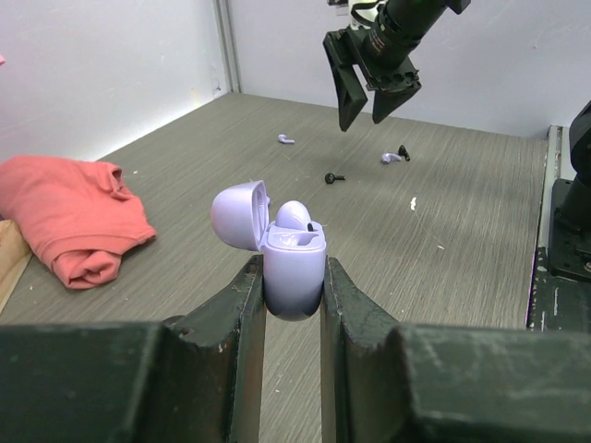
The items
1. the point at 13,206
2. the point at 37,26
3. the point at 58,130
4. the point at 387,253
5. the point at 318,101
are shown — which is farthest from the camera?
the point at 318,101

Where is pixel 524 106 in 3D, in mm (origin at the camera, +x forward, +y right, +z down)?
(660, 421, -215)

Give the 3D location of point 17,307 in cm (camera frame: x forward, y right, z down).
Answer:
(39.0, -30.4, 9.3)

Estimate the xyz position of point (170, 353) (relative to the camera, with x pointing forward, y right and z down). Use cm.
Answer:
(4.3, -1.5, 1.5)

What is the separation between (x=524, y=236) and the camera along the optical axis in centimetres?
43.3

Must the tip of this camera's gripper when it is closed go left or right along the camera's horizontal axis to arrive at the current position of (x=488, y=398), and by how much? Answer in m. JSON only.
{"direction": "right", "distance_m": 0.018}

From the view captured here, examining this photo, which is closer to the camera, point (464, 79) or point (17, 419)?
point (17, 419)

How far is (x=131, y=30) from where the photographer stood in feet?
2.25

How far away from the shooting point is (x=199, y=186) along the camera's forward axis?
56.5 centimetres

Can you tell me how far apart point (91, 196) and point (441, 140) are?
22.49 inches

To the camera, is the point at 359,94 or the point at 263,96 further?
the point at 263,96

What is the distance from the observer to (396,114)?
77.7cm

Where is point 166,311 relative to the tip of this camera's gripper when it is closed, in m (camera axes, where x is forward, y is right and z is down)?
(0.226, -0.132, 0.075)

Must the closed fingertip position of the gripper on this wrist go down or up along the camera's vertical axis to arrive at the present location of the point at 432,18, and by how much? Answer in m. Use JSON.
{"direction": "up", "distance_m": 0.229}

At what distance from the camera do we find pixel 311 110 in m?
0.79

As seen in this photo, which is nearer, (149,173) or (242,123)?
(149,173)

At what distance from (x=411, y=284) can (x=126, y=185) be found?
457mm

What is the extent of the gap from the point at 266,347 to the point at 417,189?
0.32 meters

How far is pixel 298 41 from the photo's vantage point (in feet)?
2.62

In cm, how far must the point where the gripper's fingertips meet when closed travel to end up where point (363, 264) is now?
27.7

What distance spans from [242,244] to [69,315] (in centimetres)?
35.5

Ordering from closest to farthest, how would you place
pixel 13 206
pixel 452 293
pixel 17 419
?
pixel 17 419
pixel 452 293
pixel 13 206

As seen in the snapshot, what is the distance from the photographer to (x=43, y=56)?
573 mm

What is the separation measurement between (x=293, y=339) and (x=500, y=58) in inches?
24.22

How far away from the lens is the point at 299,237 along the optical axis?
124mm

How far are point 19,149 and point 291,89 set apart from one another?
56.7cm

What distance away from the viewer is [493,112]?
68.8 centimetres
